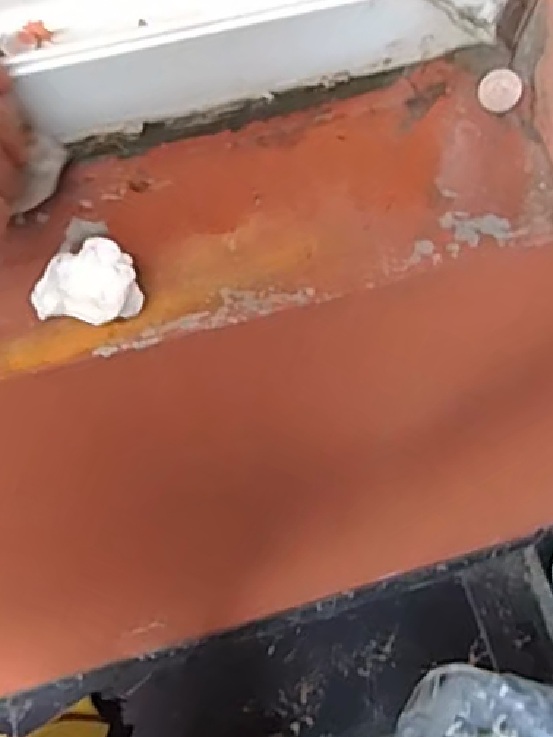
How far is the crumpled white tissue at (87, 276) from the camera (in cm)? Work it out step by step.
Endpoints: (30, 294), (144, 293)
Physical size ≈ 4.7 cm
Size in the image = √((144 − 30)² + (294 − 293)²) = 114 px
Focal length ≈ 830 px
Distance from the camera = focal length × physical size / size in the image = 830 × 4.7 / 114 = 34.2 cm
